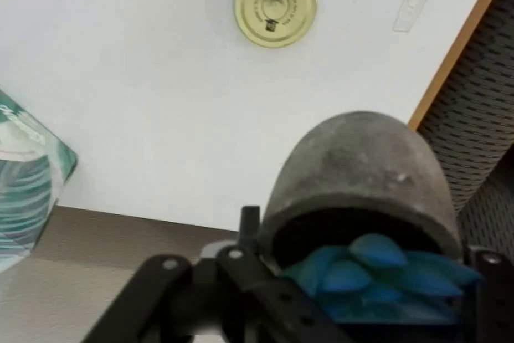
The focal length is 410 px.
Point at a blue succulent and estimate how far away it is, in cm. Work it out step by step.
Pixel: (382, 286)
Edges: (284, 277), (478, 280)
Apparent size = sqrt((478 - 284)^2 + (280 - 277)^2) = 194 px
Actual size ≈ 4.9 cm
Distance = focal length * actual size / apparent size = 410 * 4.9 / 194 = 10.4 cm
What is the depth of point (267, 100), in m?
0.380
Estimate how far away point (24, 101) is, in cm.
36.2
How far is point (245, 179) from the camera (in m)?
0.436
